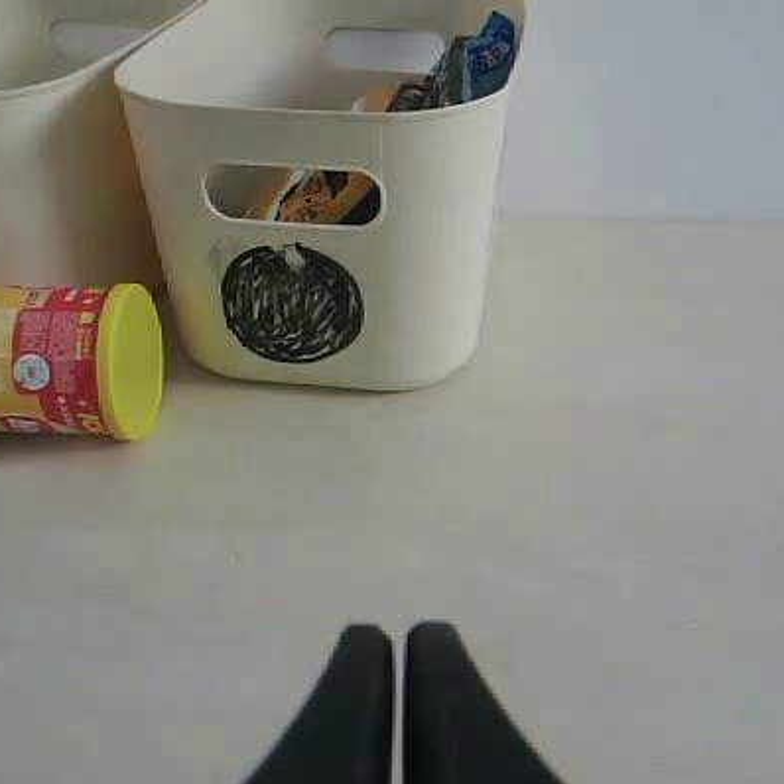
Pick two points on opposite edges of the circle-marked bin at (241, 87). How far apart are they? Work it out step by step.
Real span ≈ 15.9 cm
Opposite edges: (146, 195), (495, 195)
Span in the image = 495 − 146 = 349 px
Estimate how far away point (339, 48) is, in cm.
62.1
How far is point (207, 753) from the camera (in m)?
0.316
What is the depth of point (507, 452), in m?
0.447
